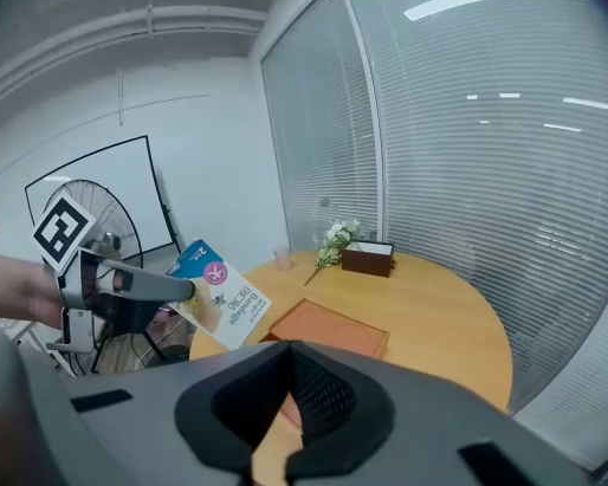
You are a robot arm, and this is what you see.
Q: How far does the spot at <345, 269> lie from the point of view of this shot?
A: 30.3 inches.
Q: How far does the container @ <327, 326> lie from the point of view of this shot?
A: 15.5 inches.
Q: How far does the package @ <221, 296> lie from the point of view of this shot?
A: 8.1 inches.
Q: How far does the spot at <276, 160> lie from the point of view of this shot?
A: 67.3 inches.
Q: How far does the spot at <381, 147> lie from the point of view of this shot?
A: 31.9 inches.
